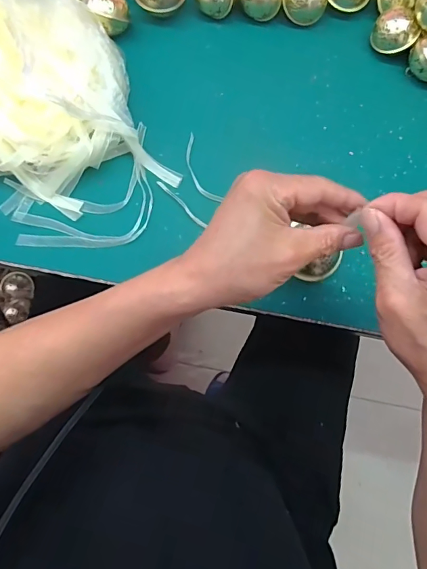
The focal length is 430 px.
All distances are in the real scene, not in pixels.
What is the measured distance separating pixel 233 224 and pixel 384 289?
10.7cm

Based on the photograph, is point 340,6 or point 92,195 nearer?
point 92,195

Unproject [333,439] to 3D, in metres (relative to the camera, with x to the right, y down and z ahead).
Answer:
(0.159, 0.199, 0.602)

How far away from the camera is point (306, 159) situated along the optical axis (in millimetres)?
492

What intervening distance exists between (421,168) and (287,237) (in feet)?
0.983

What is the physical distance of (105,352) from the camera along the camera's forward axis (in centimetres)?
33.9

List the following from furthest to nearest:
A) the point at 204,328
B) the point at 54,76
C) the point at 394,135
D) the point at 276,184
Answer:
the point at 204,328
the point at 394,135
the point at 54,76
the point at 276,184

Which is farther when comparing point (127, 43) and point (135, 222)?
point (127, 43)

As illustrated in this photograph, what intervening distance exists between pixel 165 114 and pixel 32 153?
16.1cm

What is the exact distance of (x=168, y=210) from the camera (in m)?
0.480

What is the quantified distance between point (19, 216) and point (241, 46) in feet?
1.138

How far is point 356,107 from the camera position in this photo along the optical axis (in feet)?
1.681

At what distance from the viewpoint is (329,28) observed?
0.537 meters

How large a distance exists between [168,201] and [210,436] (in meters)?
0.263

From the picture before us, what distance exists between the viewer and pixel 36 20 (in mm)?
420

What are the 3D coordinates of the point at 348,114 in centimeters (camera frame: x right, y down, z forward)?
(16.9, -21.3, 50.9)

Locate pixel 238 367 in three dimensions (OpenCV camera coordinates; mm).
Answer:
(38, 118, 667)

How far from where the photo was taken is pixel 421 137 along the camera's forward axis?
1.652ft

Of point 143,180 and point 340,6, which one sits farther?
point 340,6

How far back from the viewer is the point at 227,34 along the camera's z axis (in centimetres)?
53.5

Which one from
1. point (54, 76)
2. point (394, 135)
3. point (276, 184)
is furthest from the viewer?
point (394, 135)

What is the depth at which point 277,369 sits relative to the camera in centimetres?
61.8

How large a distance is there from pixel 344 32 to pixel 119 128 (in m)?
0.338
